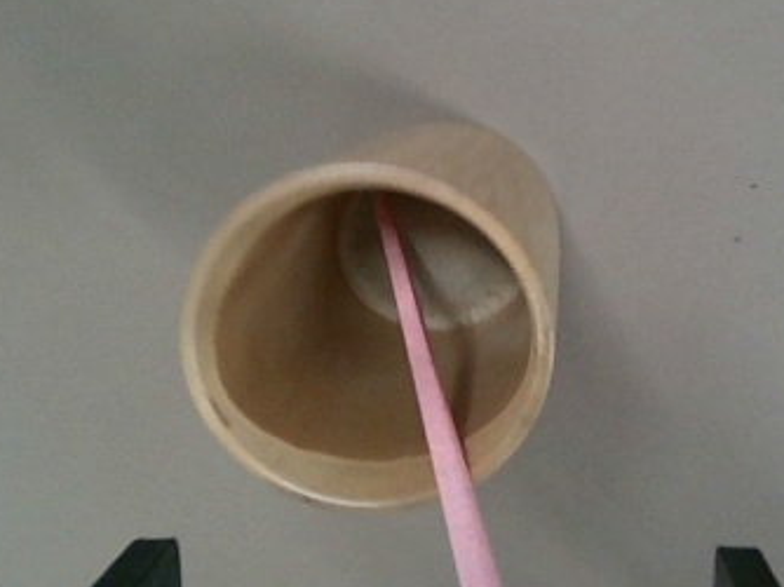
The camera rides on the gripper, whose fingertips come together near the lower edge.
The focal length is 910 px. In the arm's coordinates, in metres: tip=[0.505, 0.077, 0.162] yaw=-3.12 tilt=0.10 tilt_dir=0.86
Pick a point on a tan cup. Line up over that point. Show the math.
Tan cup: pixel (292, 346)
Spot straight below the gripper: (473, 480)
Error right in the picture ≈ -0.056 m
Error up in the picture ≈ 0.012 m
Picture right, in the arm's axes = (cos(yaw), sin(yaw)) = (cos(-3.12), sin(-3.12)) = (-1.000, -0.022)
Picture up, in the arm's axes = (-sin(yaw), cos(yaw)) = (0.022, -1.000)
Move = error right × picture right + error up × picture up = -0.056 × (-1.000, -0.022) + 0.012 × (0.022, -1.000) = (0.056, -0.011) m
Goal = tip + move = (0.505, 0.077) + (0.056, -0.011) = (0.561, 0.066) m
Distance to move = √(0.056² + (-0.011)²) = 0.057 m
Lined up before the move (within 0.02 m)? 0.057 ≥ 0.02, so no
